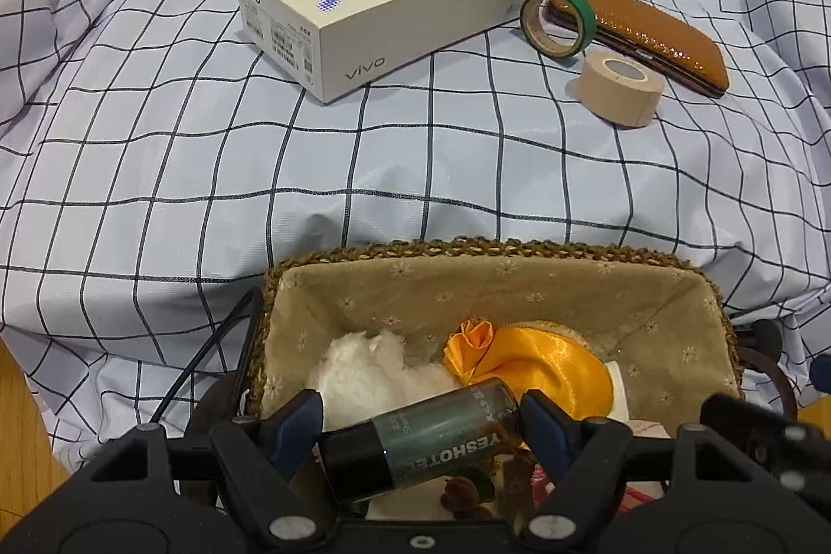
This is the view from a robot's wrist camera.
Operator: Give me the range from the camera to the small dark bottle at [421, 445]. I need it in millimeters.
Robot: 132 millimeters.
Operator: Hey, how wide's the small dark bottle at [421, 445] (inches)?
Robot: 1.0 inches.
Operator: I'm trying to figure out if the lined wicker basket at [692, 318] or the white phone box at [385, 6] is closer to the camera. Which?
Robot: The white phone box.
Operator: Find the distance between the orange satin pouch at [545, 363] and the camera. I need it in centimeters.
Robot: 19.0 centimeters.
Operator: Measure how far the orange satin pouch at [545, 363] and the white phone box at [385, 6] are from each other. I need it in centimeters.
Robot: 18.3 centimeters.
